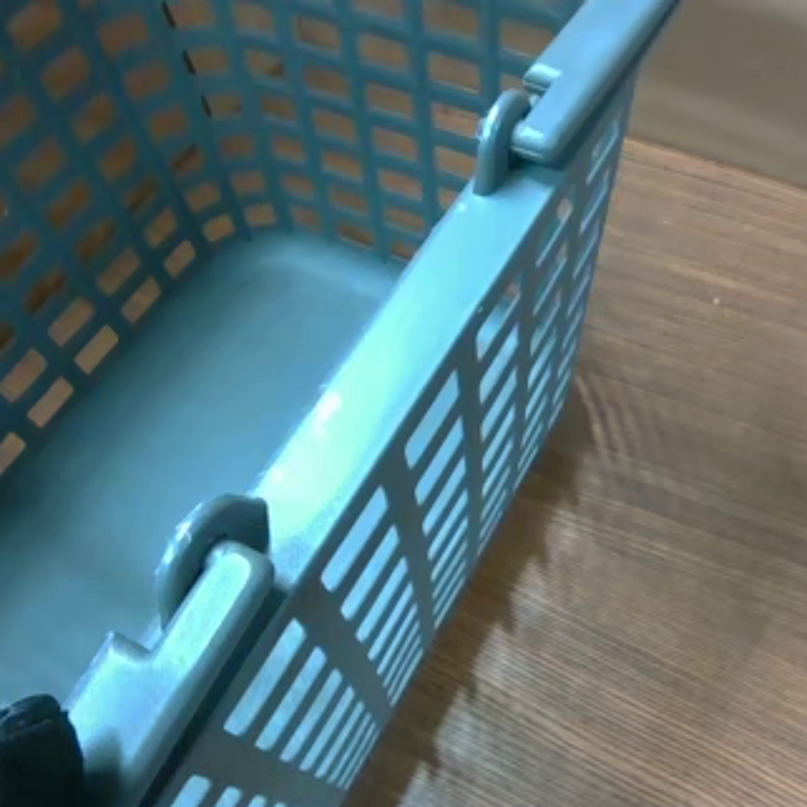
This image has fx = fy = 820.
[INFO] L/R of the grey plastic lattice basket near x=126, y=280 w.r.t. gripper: left
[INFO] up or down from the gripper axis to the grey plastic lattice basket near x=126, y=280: down
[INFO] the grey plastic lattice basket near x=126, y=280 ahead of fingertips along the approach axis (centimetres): 35.9
